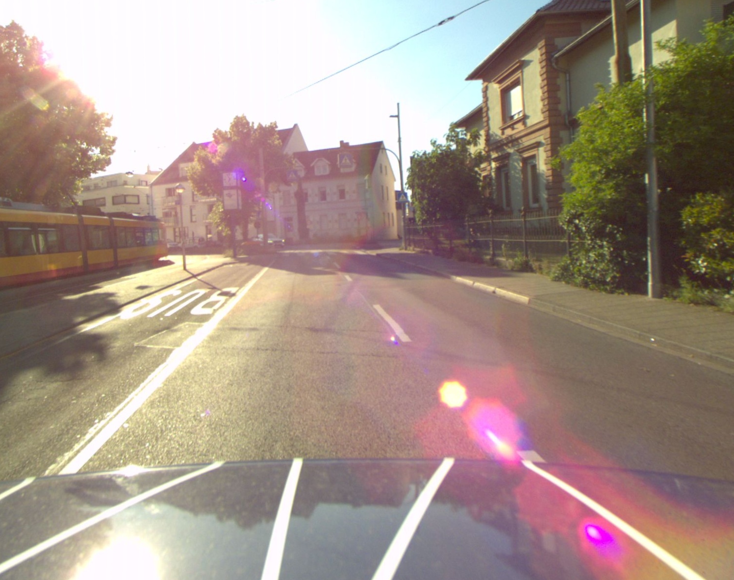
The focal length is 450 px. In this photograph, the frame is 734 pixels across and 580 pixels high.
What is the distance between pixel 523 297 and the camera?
33.2 ft

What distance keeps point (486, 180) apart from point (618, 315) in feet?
60.3

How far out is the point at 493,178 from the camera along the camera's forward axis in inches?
863

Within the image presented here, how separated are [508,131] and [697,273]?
14111 millimetres

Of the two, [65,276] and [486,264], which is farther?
[65,276]

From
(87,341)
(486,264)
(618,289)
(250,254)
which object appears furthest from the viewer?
(250,254)

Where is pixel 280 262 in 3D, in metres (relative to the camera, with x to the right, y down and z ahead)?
(-4.78, -1.52, 23.31)

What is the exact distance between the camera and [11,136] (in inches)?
709

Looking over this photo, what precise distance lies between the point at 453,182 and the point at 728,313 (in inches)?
587

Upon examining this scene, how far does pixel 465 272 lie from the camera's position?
1500 centimetres

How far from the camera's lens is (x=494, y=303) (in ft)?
33.4

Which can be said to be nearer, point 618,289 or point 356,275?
point 618,289

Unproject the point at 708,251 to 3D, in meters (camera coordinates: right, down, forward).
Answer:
(4.77, -0.61, 7.23)

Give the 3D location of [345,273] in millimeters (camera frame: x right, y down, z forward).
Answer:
(-964, -660, 16682)

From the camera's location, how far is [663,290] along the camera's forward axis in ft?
27.1

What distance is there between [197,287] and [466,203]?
42.1 feet

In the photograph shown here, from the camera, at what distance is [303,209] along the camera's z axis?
173 ft

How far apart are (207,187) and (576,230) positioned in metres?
35.7

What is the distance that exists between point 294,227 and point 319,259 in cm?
3518

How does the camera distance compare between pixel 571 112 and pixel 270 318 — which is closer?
pixel 270 318

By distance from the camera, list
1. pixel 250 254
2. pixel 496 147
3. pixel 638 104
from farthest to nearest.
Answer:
pixel 250 254 > pixel 496 147 > pixel 638 104

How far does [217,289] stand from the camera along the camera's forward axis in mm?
13049

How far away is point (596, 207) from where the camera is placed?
883 cm
